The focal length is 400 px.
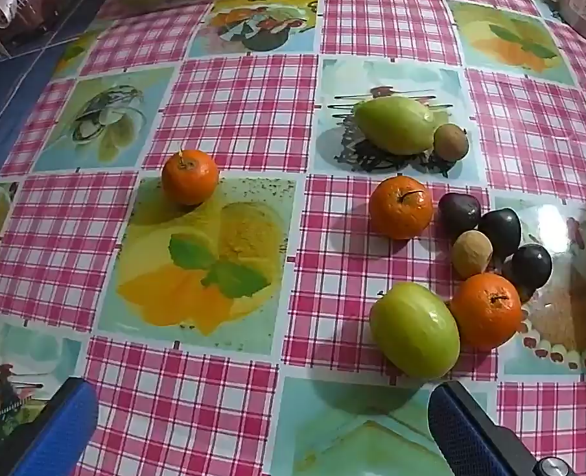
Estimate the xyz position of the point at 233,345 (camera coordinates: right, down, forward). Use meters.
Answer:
(-0.033, 0.060, 0.216)

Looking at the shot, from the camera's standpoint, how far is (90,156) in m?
0.294

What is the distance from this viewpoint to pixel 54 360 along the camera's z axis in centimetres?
21.9

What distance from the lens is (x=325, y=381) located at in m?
0.202

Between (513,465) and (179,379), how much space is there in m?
0.186

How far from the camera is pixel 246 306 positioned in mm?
226

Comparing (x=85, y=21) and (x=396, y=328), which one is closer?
(x=396, y=328)

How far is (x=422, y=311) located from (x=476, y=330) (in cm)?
3.4

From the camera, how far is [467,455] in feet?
0.254

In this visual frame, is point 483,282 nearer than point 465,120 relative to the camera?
Yes

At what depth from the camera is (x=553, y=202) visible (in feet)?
0.773

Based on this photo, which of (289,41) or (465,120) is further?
(289,41)

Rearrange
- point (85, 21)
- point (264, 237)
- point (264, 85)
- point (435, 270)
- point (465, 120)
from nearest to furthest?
point (435, 270)
point (264, 237)
point (465, 120)
point (264, 85)
point (85, 21)

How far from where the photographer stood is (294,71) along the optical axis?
30.9cm

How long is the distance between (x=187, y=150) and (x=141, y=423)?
6.69 inches

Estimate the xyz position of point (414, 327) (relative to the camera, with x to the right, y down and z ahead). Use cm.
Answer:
(5.7, 4.1, 17.7)

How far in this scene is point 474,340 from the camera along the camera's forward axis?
0.610 ft

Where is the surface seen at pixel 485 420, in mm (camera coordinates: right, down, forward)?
(46, 41, 78)

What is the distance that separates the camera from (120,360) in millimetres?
217

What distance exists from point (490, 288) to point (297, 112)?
18.5cm

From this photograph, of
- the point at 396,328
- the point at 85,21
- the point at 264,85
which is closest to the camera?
the point at 396,328

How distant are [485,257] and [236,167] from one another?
17.1 cm

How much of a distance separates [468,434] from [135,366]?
0.638ft
